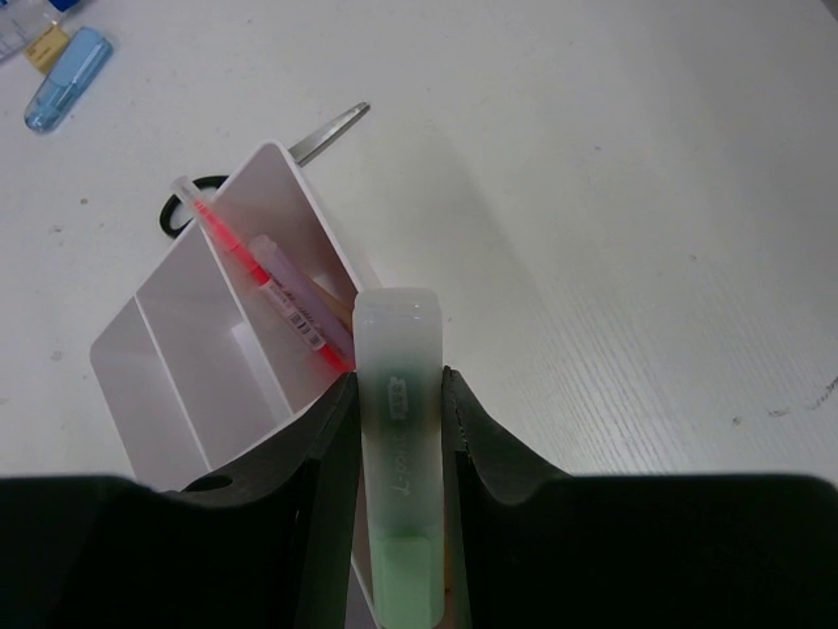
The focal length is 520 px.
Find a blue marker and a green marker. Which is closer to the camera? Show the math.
Blue marker: at (88, 51), depth ≈ 36.8 cm
Green marker: at (397, 320), depth ≈ 13.5 cm
Depths: 13.5 < 36.8
Closer: green marker
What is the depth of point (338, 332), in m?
0.255
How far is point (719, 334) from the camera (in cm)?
28.6
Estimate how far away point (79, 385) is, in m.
0.333
